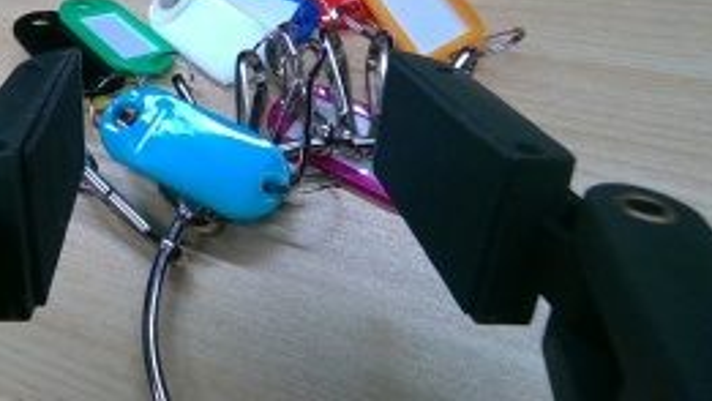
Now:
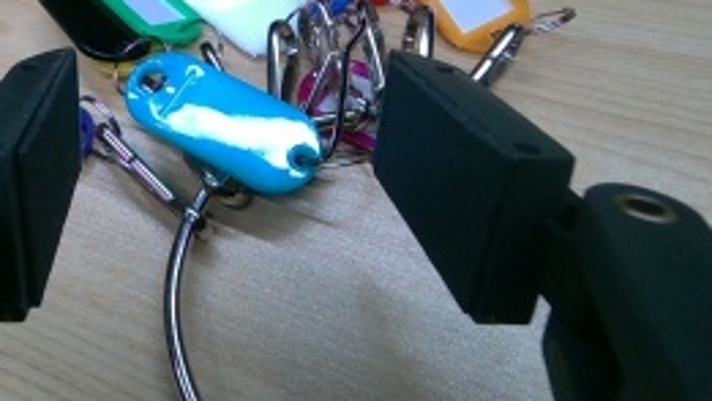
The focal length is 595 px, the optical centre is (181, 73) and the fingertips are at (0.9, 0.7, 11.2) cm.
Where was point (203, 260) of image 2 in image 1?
[180, 287]
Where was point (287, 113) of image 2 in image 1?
[256, 140]
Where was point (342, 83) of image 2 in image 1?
[307, 109]
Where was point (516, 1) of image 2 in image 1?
[471, 22]
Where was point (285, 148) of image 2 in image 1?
[255, 175]
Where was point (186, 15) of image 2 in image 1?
[159, 46]
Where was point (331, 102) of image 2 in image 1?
[297, 128]
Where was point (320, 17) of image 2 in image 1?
[285, 46]
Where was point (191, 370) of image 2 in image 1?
[170, 395]
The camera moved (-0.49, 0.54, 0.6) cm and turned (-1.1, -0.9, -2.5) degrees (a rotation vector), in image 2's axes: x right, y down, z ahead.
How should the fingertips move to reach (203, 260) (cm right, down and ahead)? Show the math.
Same point in image 1: (180, 287)
Lens distortion: small
Without the rotation = (180, 287) rotated by (1.1, 0.9, 2.5) degrees = (180, 274)
Disparity in x = 180 - 203 = -23 px
Pixels from centre = 180 - 181 = -1 px
Depth = (focal length · move right - pixels from centre · move ahead) / disparity = (595 · (-0.49) - (-1) · 0.6) / (-23) = (-291.55 - (-0.6)) / (-23) = -290.95 / (-23) = 12.7 cm
Right of the camera = (x - centre x) · depth / focal length = (203 - 181) · 12.7 / 595 = 0.5 cm
Down from the camera = (y - centre y) · depth / focal length = (260 - 73) · 12.7 / 595 = 4.0 cm
Offset = (right, down, depth) - fingertips = (0.5, 4.0, 12.7) - (0.9, 0.7, 11.2) = (-0.4, 3.3, 1.5) cm
Between the fingers? no
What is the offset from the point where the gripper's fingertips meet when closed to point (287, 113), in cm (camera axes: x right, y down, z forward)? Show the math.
Same point in image 1: (256, 140)
Lens distortion: small
Without the rotation = (256, 140) rotated by (1.1, 0.9, 2.5) degrees = (263, 132)
Disparity in x = 263 - 287 = -24 px
Pixels from centre = 263 - 181 = 82 px
Depth = (focal length · move right - pixels from centre · move ahead) / disparity = (595 · (-0.49) - 82 · 0.6) / (-24) = (-291.55 - 49.2) / (-24) = -340.75 / (-24) = 14.2 cm
Right of the camera = (x - centre x) · depth / focal length = (287 - 181) · 14.2 / 595 = 2.5 cm
Down from the camera = (y - centre y) · depth / focal length = (113 - 73) · 14.2 / 595 = 1.0 cm
Offset = (right, down, depth) - fingertips = (2.5, 1.0, 14.2) - (0.9, 0.7, 11.2) = (1.6, 0.3, 3.0) cm
Between the fingers? no
